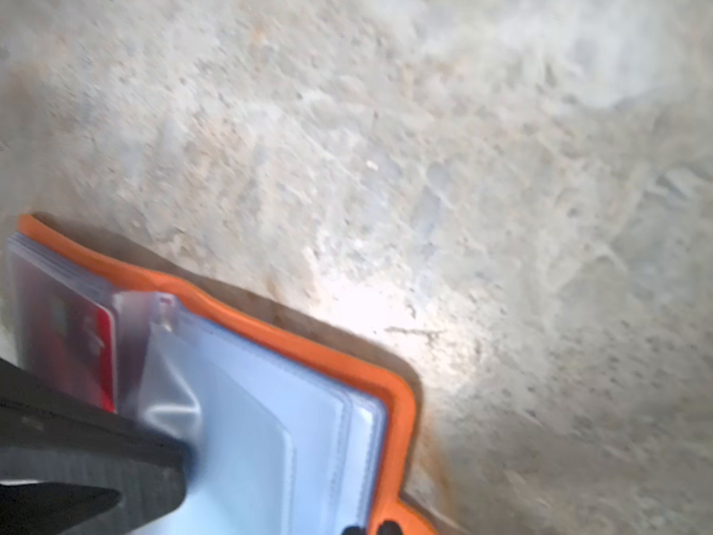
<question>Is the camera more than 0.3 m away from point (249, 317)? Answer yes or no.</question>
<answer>no</answer>
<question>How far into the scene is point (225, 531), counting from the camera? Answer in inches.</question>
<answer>5</answer>
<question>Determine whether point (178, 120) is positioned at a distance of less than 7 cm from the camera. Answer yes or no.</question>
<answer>no</answer>
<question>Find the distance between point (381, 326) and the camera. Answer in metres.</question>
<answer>0.10</answer>
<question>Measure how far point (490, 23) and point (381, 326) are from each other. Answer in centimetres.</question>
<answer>6</answer>
